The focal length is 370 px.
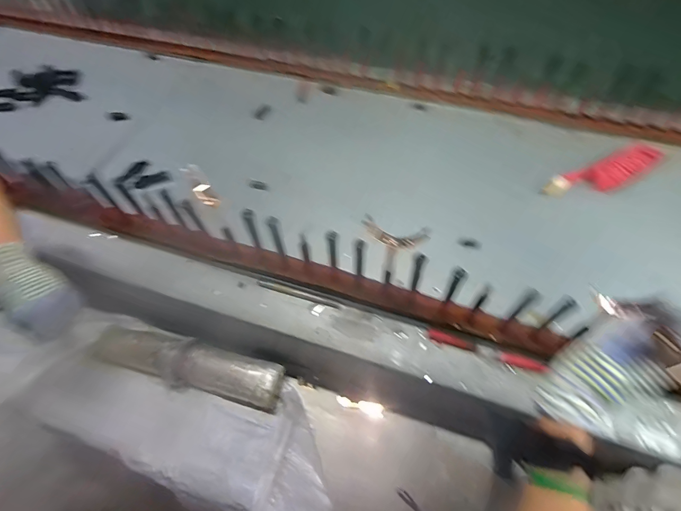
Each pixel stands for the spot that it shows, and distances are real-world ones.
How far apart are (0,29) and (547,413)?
211.4 cm

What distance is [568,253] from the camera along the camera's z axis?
993 millimetres

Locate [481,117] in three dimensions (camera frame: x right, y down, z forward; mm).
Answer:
(400, -390, 1053)

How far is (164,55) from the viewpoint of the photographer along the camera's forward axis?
1.146 m

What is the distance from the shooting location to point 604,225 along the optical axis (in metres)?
0.928

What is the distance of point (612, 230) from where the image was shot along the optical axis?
91.7cm

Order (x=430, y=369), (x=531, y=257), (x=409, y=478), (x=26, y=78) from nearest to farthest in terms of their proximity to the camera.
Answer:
(x=430, y=369) < (x=409, y=478) < (x=531, y=257) < (x=26, y=78)

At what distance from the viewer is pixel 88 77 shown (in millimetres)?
1129

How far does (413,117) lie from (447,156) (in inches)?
6.19

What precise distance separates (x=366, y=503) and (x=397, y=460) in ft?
0.338

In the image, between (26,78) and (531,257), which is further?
(26,78)

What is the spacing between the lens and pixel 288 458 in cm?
65.7

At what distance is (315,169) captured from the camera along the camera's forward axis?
1157 millimetres

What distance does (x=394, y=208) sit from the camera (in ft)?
3.996

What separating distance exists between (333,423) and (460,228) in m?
0.711

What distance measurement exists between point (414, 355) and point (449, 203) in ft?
2.144

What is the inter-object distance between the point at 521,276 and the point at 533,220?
16.4 cm

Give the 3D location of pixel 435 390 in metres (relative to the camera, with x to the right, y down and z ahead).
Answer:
(0.187, 0.265, 0.730)

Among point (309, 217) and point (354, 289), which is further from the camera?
point (309, 217)

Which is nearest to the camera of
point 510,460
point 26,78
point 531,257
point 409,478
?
point 510,460

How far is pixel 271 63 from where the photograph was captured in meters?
1.115

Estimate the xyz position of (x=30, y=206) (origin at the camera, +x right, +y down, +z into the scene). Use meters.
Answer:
(-0.723, -0.115, 0.869)
